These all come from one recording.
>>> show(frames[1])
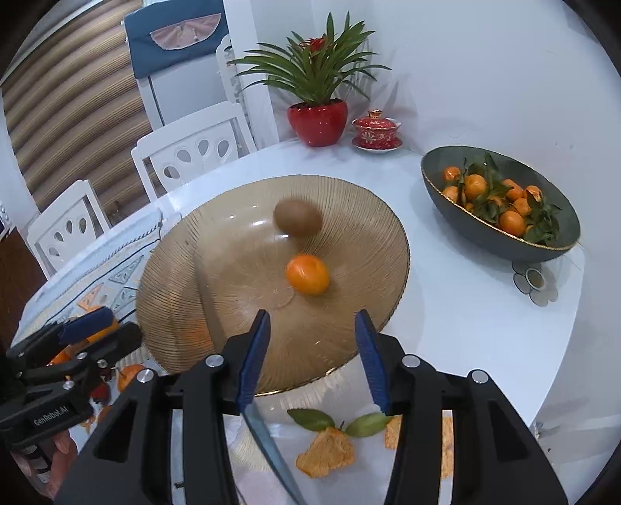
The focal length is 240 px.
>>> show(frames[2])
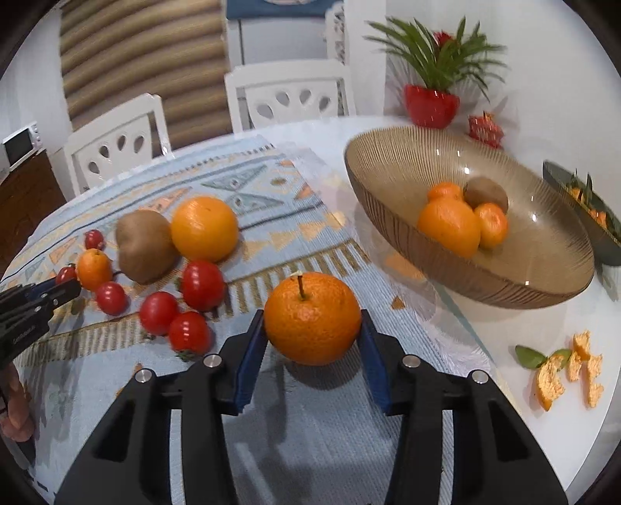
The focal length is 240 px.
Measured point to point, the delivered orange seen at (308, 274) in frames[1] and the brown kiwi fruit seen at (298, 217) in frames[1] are 84 mm apart.
